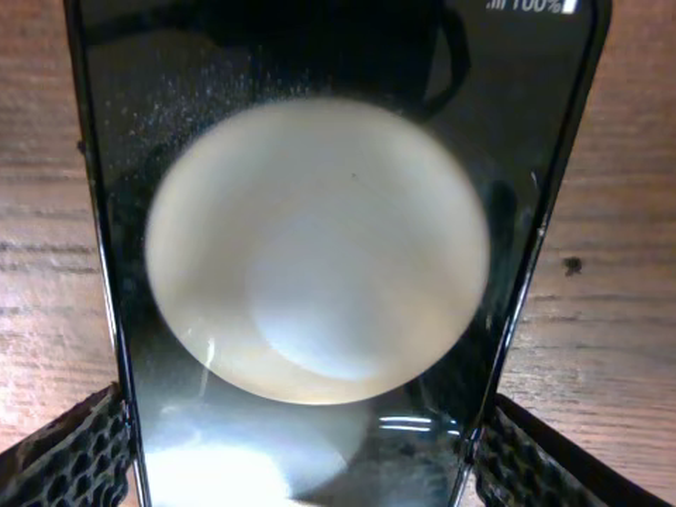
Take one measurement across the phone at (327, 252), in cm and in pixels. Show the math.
Real span ≈ 7.7 cm
Edges: (102, 252), (537, 252)
Span in pixels = 537 - 102 = 435 px
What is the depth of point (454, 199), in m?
0.073
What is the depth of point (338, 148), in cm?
6.9
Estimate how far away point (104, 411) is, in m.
0.082
